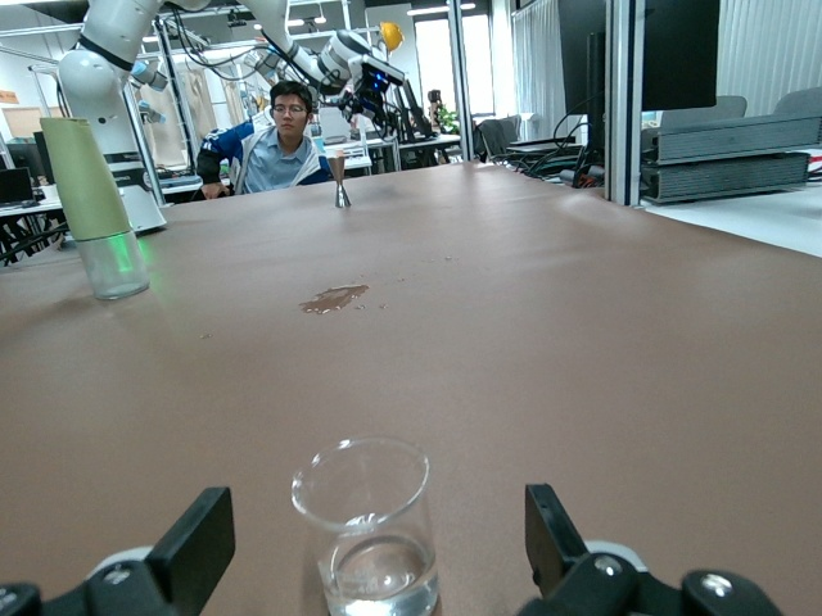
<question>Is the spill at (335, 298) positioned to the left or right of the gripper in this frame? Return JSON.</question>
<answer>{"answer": "left"}</answer>
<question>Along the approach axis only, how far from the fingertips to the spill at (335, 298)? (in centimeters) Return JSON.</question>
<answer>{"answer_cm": 40.5}</answer>
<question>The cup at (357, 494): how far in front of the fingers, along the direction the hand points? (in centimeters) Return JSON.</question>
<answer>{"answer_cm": 3.8}</answer>
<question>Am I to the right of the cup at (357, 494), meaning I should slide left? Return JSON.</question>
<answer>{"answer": true}</answer>
